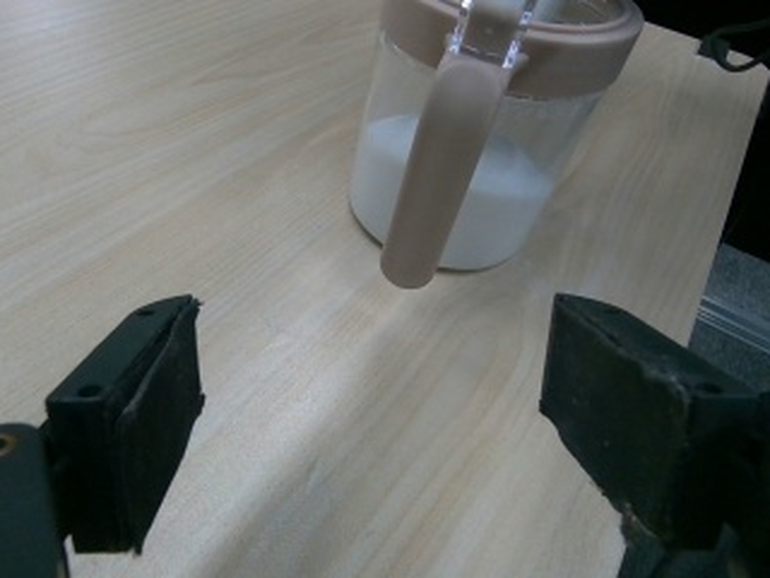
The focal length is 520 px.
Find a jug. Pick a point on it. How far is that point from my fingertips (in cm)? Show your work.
Where the fingertips would meet: pixel (376, 324), depth: about 11.4 cm
Jug: pixel (496, 68), depth: about 12.8 cm
Ahead = object depth - fingertip depth = 12.8 - 11.4 = 1.4 cm
Right of the fingertips: about 3.1 cm
Down from the fingertips: about -6.2 cm
Straight-line distance = sqrt(ahead^2 + right^2 + down^2) = sqrt(1.4^2 + 3.1^2 + (-6.2)^2) = 7.1 cm
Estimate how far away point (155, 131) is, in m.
0.248
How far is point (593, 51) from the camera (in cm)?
14.2
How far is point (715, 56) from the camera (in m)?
0.393
